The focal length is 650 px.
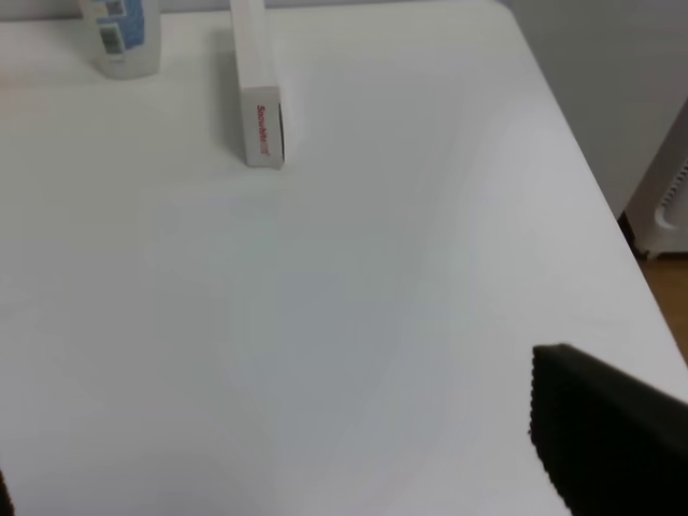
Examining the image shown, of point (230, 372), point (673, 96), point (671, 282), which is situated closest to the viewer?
point (230, 372)

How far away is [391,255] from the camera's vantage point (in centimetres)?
44.3

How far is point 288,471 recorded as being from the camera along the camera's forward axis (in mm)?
351

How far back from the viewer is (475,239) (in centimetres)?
45.4

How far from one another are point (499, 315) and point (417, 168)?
13.9cm

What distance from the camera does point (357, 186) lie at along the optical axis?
48.3 cm

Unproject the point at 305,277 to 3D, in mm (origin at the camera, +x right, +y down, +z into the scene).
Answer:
(-27, 13, 432)

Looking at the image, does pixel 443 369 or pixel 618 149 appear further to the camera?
pixel 618 149

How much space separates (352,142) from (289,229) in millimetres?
100

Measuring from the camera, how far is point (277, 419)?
369mm

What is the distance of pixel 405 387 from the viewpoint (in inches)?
15.06

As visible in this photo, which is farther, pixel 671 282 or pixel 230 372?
pixel 671 282

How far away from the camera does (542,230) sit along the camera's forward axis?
1.510 feet

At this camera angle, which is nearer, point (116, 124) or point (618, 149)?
point (116, 124)

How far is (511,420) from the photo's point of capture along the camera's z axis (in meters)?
0.371

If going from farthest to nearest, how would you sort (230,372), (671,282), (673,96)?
(671,282) > (673,96) > (230,372)

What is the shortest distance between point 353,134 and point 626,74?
0.474 m

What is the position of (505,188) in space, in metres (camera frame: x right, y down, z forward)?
(0.117, -0.052, 0.484)

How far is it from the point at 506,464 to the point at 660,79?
2.238ft

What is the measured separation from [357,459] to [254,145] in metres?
0.245

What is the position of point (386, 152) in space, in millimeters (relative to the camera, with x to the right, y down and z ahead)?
(31, -83, 506)

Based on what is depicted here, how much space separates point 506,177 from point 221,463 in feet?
0.945

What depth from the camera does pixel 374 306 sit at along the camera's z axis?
1.369 ft
